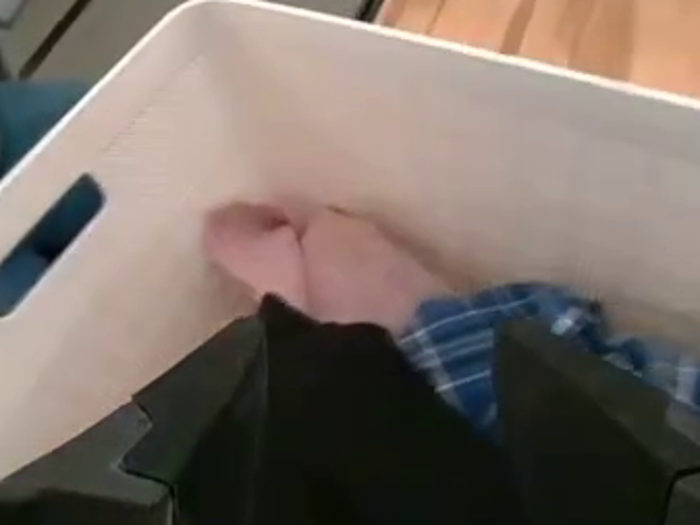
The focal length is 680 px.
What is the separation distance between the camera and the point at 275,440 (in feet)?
0.775

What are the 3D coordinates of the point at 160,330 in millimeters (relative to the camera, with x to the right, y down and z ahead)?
(-113, 41, 397)

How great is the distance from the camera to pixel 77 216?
0.342 meters

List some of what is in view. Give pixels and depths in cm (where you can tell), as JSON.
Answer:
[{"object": "pink garment", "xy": [322, 260], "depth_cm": 38.1}, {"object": "blue plaid shirt", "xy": [613, 353]}, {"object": "black garment", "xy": [343, 447], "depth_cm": 23.8}]

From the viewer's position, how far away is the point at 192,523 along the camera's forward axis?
64 millimetres

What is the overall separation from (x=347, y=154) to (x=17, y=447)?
22.8 cm

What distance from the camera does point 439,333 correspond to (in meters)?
0.322

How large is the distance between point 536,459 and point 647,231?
22.9 centimetres

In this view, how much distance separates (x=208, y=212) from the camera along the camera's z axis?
395 millimetres

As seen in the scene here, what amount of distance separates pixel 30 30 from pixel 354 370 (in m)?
2.570

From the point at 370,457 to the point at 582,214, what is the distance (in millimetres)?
147

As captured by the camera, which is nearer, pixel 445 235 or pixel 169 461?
pixel 169 461

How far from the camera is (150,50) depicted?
1.066ft

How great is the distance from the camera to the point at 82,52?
221.8cm

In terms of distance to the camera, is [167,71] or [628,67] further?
[628,67]

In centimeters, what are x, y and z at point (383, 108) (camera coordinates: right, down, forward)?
(1.5, -7.4, 32.1)

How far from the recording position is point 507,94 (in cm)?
27.6
